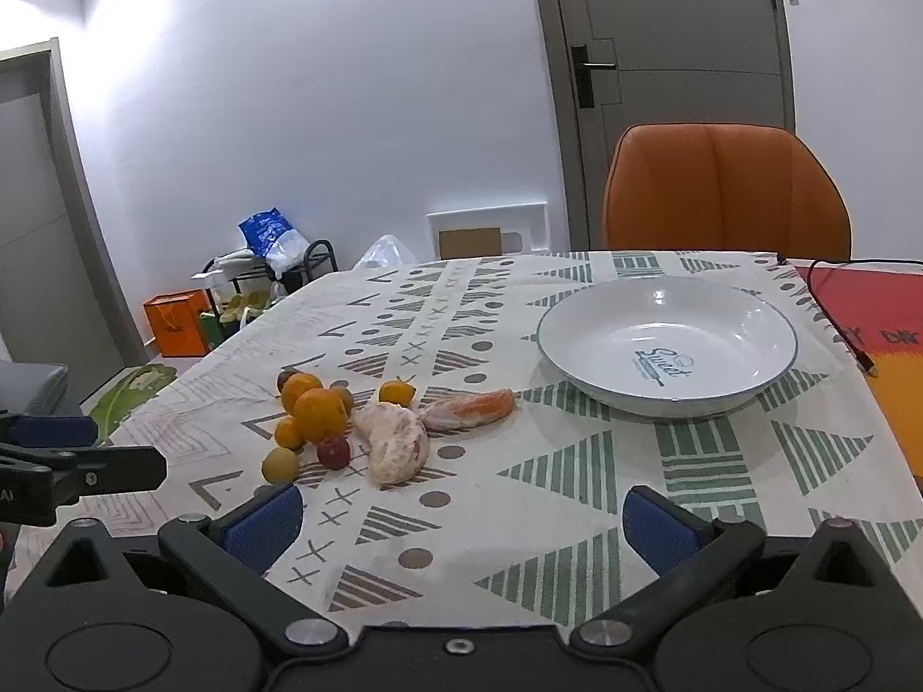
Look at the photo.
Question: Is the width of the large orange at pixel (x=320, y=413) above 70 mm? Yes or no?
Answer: no

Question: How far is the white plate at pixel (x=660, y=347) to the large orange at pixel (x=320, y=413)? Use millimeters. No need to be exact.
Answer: approximately 278 mm

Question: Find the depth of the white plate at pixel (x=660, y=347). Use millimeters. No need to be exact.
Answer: approximately 399 mm

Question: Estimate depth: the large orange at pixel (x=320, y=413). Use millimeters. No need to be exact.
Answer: approximately 352 mm

